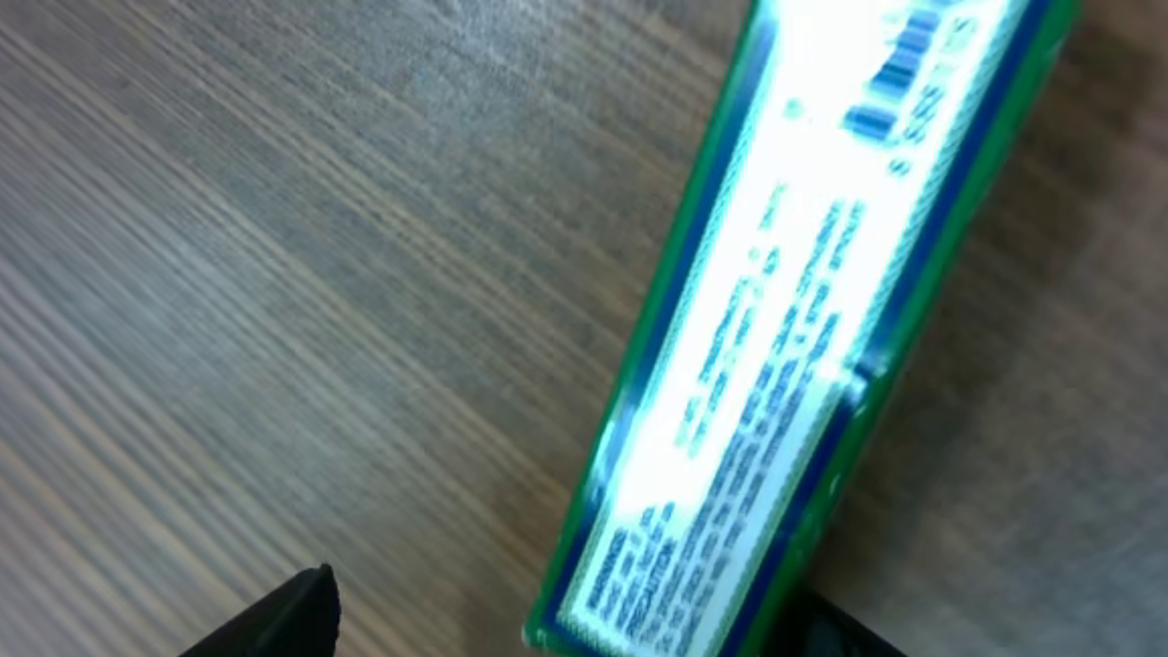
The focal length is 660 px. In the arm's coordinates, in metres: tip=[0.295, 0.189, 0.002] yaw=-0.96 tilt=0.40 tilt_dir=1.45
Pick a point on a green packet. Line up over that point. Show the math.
Green packet: at (880, 94)
Going straight down, the gripper lands at: (574, 557)
Offset right in the picture: about 0.036 m
Offset up in the picture: about 0.064 m
Picture right, in the arm's axes = (cos(yaw), sin(yaw)) = (cos(-0.96), sin(-0.96)) = (0.574, -0.819)
Picture up, in the arm's axes = (-sin(yaw), cos(yaw)) = (0.819, 0.574)
Move = offset right * picture right + offset up * picture up = 0.036 * (0.574, -0.819) + 0.064 * (0.819, 0.574) = (0.073, 0.007) m
New position = tip + move = (0.295, 0.189) + (0.073, 0.007) = (0.368, 0.196) m
Distance to move = sqrt(0.073^2 + 0.007^2) = 0.073 m
Lined up before moving (within 0.02 m)? 0.073 >= 0.02, so no
